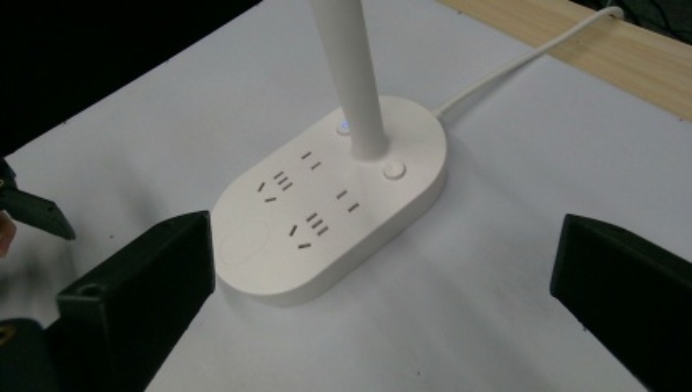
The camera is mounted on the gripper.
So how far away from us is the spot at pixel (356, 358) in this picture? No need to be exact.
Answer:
Roughly 0.21 meters from the viewpoint.
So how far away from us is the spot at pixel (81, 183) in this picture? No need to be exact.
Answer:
Roughly 0.34 meters from the viewpoint.
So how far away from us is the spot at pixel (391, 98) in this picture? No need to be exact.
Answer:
Roughly 0.27 meters from the viewpoint.
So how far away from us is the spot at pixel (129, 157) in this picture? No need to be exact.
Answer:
Roughly 0.34 meters from the viewpoint.
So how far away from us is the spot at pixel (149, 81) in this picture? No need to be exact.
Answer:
Roughly 0.40 meters from the viewpoint.
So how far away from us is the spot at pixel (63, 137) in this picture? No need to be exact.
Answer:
Roughly 0.38 meters from the viewpoint.
